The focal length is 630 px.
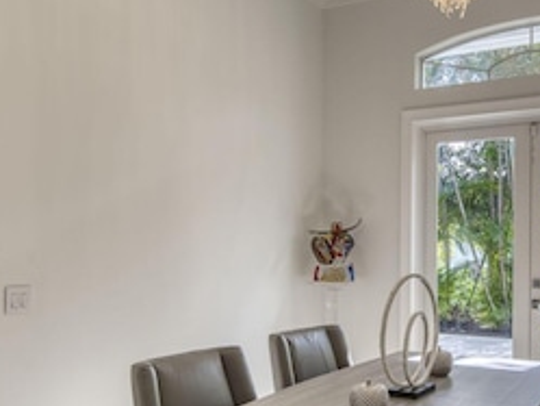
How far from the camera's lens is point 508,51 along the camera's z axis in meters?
4.31

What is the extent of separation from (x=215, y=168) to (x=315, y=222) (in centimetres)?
120

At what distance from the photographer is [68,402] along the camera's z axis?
3.08 m

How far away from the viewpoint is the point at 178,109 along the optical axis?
147 inches

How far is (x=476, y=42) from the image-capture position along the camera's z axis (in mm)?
4473

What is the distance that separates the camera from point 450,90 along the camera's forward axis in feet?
14.6

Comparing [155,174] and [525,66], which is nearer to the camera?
[155,174]

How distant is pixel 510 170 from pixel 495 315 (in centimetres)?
103

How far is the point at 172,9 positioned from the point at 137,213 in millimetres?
1173

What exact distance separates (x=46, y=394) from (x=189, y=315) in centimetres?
98

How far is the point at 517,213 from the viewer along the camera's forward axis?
421 centimetres

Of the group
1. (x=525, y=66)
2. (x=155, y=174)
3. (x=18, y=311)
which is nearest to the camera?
(x=18, y=311)

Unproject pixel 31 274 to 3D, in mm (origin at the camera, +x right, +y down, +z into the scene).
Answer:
(-1026, 325, 2943)

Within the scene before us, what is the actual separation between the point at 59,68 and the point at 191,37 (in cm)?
97

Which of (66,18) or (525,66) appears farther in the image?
(525,66)

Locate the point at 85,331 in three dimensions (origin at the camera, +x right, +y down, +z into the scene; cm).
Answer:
(-87, 63, 317)

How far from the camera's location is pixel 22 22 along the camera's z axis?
9.75 feet

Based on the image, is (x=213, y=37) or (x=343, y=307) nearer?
(x=213, y=37)

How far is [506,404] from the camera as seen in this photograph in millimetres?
2105

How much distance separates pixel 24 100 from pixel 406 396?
80.5 inches

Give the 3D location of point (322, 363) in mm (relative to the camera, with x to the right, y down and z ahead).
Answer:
(253, 758, 2931)

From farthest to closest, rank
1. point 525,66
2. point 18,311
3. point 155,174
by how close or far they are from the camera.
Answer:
point 525,66 → point 155,174 → point 18,311

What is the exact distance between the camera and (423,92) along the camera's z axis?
4538 mm
